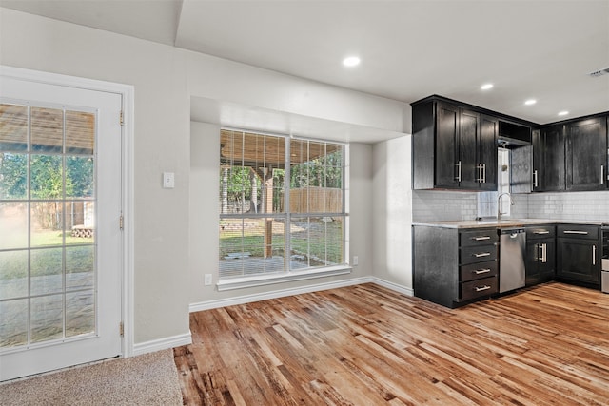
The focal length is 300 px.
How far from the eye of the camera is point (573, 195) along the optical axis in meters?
4.95

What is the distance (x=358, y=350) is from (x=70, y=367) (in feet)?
6.90

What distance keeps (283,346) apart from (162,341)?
96cm

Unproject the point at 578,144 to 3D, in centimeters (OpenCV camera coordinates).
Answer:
(415, -90, 462)

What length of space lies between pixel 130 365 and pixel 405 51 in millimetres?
3240

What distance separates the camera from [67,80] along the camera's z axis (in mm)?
2139

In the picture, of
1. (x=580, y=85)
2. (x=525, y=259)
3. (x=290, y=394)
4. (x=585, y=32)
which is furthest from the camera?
(x=525, y=259)

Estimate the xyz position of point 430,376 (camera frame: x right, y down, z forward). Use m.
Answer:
(0.86, 1.18, 2.08)

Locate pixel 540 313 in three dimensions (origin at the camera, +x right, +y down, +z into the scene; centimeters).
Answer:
(254, 119, 327)

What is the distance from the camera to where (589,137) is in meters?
4.49

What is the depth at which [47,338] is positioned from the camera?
2100 mm

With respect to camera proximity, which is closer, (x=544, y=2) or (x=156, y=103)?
(x=544, y=2)

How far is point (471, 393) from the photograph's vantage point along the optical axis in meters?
1.89

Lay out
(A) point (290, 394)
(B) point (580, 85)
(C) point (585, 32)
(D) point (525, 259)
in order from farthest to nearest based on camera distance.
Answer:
(D) point (525, 259) → (B) point (580, 85) → (C) point (585, 32) → (A) point (290, 394)

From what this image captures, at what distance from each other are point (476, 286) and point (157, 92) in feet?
12.5

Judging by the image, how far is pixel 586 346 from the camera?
250cm

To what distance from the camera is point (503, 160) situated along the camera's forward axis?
514cm

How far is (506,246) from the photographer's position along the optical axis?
12.5 feet

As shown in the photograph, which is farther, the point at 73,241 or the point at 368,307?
the point at 368,307

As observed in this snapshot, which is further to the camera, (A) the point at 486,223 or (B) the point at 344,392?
(A) the point at 486,223

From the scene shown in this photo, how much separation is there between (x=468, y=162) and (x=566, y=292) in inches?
87.3

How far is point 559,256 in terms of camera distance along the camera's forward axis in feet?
14.8

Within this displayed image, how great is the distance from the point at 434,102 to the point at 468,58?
0.97m
